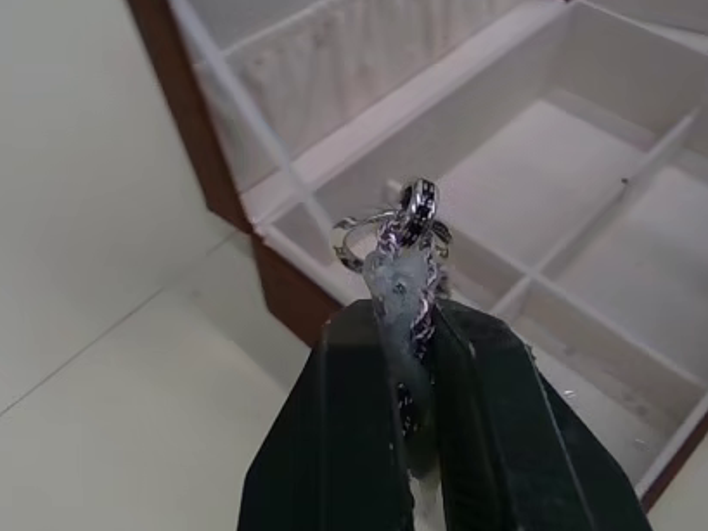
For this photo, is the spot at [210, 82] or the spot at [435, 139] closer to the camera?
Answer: spot at [210, 82]
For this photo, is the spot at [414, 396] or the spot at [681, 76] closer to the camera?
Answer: spot at [414, 396]
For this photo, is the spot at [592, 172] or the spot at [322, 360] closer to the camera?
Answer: spot at [322, 360]
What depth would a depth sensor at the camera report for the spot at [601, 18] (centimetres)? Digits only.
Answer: 35.1
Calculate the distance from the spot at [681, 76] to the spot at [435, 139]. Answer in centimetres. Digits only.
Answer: 12.7
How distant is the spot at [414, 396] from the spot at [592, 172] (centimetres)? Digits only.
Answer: 28.9
